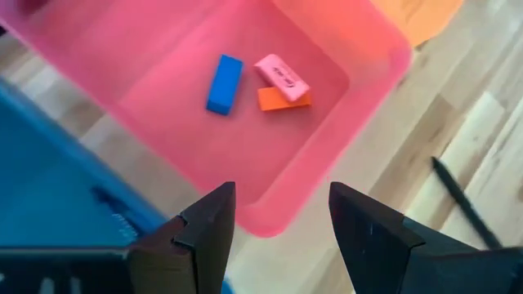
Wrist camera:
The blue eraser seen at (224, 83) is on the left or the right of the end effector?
I'm going with left.
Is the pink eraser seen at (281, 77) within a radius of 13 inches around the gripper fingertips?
Yes
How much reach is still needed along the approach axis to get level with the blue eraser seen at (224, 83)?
About 0.13 meters.
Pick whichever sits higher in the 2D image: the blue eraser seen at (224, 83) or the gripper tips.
In the 2D image, the blue eraser seen at (224, 83) appears higher than the gripper tips.
